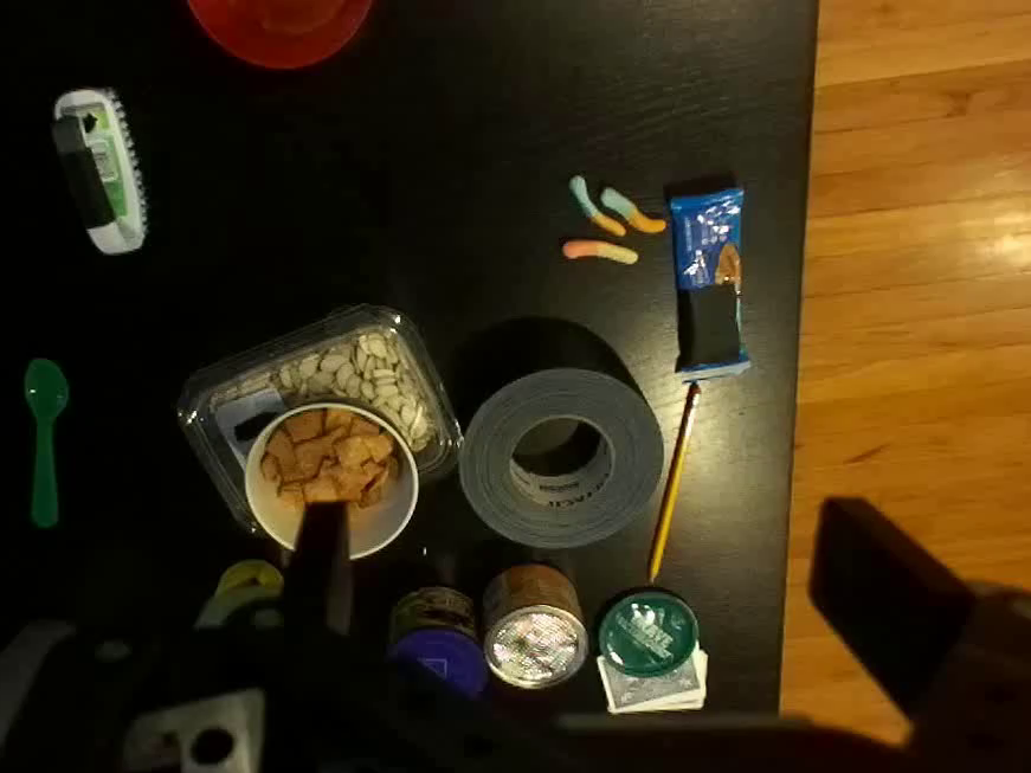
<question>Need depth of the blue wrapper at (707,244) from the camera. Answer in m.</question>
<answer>0.620 metres</answer>
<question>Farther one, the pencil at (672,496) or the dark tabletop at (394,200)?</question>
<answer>The pencil</answer>
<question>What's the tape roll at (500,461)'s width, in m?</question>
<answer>0.156 metres</answer>
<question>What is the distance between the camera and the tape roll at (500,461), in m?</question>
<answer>0.669 metres</answer>
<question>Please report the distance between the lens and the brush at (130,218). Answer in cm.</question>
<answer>59.2 centimetres</answer>
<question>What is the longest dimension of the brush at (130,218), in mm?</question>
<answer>105 millimetres</answer>
